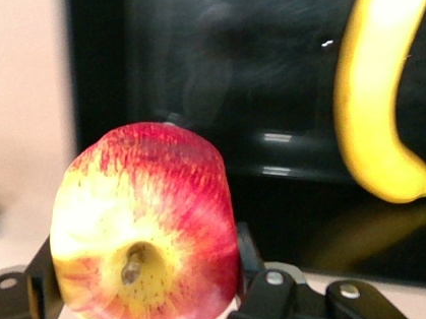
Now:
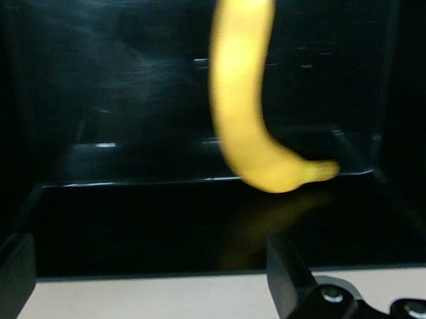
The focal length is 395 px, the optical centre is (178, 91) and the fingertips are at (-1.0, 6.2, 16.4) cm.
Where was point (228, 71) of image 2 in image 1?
[370, 55]
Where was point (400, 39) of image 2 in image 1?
out of view
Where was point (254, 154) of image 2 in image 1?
[379, 154]
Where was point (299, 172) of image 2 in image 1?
[423, 182]
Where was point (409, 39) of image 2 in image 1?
out of view
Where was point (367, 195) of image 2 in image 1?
out of view
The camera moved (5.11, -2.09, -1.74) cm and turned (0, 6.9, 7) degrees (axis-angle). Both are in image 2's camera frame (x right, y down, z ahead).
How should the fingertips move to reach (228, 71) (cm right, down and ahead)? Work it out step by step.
In image 1: (370, 55)
Lens distortion: small
Corrected for the turn = (370, 55) rotated by (0, -6.9, -7) degrees = (309, 38)
Disparity in x = 309 - 228 = 81 px
Pixels from centre = 309 - 178 = 131 px
Depth = (focal length * move right - pixels from centre * move ahead) / disparity = (395 * 5.11 - 131 * (-1.74)) / 81 = (2018.45 - (-227.94)) / 81 = 2246.39 / 81 = 27.7 cm
Right of the camera = (x - centre x) * depth / focal length = (228 - 178) * 27.7 / 395 = 3.5 cm
Down from the camera = (y - centre y) * depth / focal length = (71 - 91) * 27.7 / 395 = -1.4 cm
Offset = (right, down, depth) - fingertips = (3.5, -1.4, 27.7) - (-1.0, 6.2, 16.4) = (4.5, -7.6, 11.3) cm
Between the fingers? no
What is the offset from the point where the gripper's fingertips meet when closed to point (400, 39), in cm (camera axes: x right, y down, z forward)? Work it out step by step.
In image 1: out of view, so can't triangulate
Depth by eye: about 29.9 cm
Right of the camera: about 17.0 cm
Down from the camera: about -4.0 cm
Offset = (right, down, depth) - fingertips = (17.0, -4.0, 29.9) - (-1.0, 6.2, 16.4) = (18.0, -10.2, 13.5) cm
Between the fingers? no
